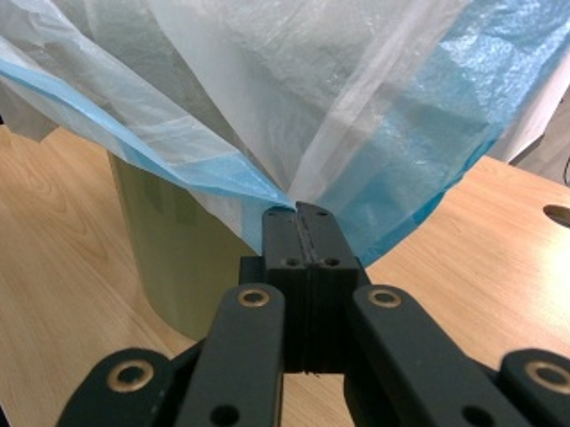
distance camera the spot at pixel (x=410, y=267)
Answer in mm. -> 345 mm
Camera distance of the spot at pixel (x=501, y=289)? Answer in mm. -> 338 mm
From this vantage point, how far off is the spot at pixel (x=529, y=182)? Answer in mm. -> 512 mm
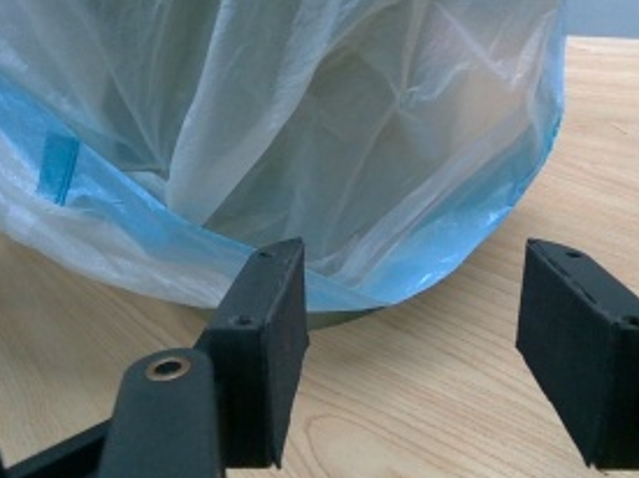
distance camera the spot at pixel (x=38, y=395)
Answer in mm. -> 237 mm
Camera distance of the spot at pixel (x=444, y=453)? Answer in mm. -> 167 mm
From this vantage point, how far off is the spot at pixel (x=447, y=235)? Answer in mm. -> 203 mm
